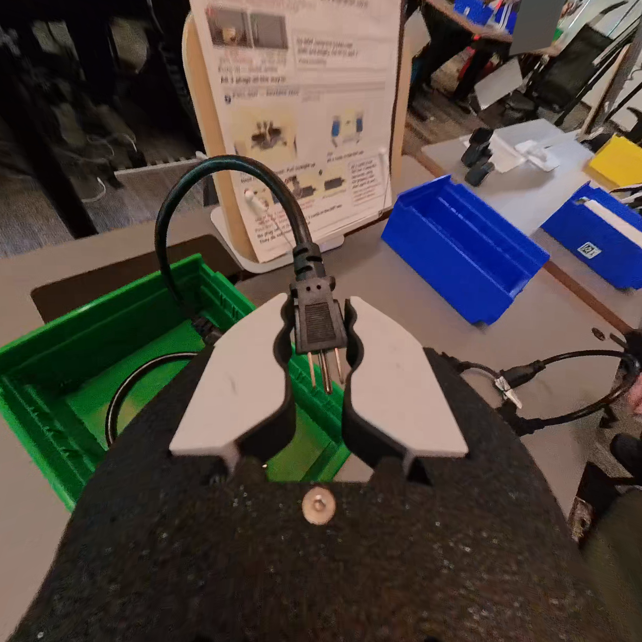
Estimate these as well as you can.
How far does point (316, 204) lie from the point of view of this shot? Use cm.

37.5 centimeters.

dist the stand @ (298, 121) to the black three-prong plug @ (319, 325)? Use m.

0.297 meters.

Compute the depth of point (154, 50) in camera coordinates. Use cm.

143.0 centimeters.

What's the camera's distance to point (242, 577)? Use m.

0.041 meters.

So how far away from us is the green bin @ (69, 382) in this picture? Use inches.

11.6 inches.

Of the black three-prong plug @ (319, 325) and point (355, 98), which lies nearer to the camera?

The black three-prong plug @ (319, 325).

